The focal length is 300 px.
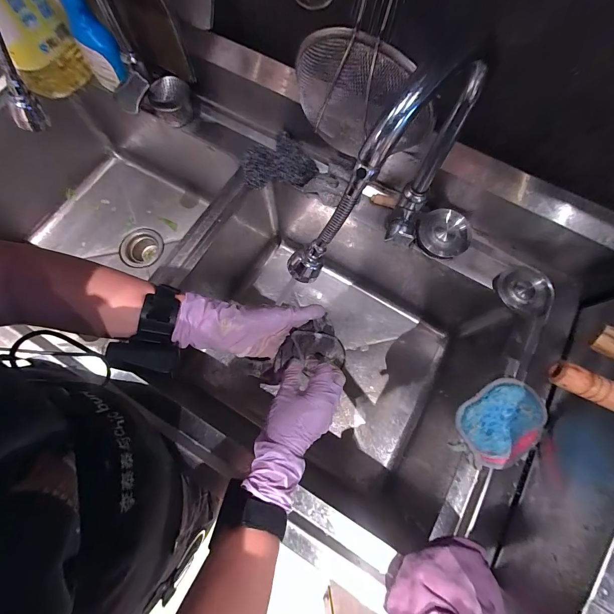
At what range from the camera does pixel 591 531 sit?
304 millimetres

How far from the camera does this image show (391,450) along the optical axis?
0.65 m

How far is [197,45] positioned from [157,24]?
0.06 metres

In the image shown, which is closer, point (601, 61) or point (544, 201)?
point (601, 61)

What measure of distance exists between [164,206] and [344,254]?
0.52 metres

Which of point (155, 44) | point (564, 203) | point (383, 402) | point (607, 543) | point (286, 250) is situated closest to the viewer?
point (607, 543)

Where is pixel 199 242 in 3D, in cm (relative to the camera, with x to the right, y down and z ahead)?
(-18.2, -11.1, 51.6)

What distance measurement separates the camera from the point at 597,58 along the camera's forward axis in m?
0.31

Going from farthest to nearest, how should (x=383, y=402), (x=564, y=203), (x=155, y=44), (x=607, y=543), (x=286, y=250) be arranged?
1. (x=286, y=250)
2. (x=383, y=402)
3. (x=155, y=44)
4. (x=564, y=203)
5. (x=607, y=543)

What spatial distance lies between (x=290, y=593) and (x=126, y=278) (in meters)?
1.23

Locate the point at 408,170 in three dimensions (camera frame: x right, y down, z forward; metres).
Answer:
(0.171, -0.231, 0.514)

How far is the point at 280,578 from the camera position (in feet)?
3.44

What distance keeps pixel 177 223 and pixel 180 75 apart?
1.119 feet

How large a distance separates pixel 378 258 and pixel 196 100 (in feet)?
1.57

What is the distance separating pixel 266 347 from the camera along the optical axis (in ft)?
1.41

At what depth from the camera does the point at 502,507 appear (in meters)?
0.40

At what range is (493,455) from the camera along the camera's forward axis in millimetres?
409

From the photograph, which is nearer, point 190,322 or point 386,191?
point 190,322

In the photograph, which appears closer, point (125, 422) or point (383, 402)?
point (125, 422)

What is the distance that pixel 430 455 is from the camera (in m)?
0.53

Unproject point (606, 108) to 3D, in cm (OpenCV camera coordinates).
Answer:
(33.1, -22.0, 33.6)

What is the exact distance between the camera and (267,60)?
0.48m

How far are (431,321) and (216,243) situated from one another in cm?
51.9
